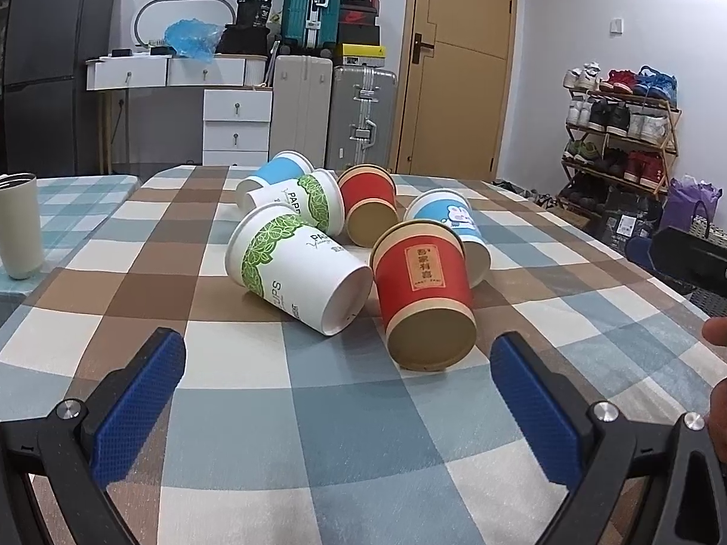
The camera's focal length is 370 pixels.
For the red cup, the width is 6 cm.
From the lens, the red cup is about 21 cm away.
